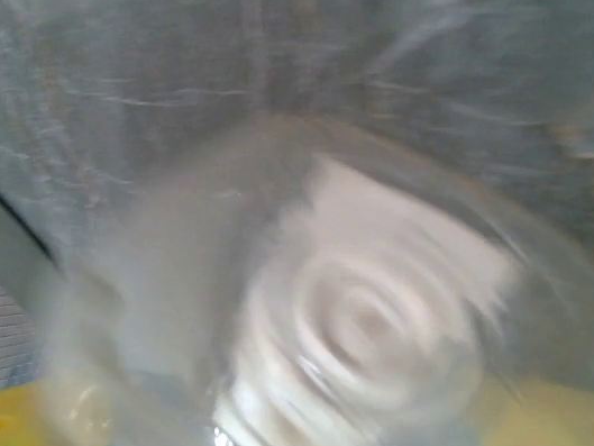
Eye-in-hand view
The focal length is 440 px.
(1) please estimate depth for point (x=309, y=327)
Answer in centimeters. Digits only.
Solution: 9.7
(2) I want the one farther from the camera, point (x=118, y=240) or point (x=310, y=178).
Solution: point (x=118, y=240)
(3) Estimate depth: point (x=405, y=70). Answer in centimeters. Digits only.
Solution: 6.5
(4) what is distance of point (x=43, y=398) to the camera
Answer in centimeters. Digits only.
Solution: 7.3
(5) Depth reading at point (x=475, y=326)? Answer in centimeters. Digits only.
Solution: 8.1
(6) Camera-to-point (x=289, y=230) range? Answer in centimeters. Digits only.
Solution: 9.2
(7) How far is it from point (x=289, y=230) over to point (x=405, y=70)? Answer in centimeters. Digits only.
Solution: 4.0
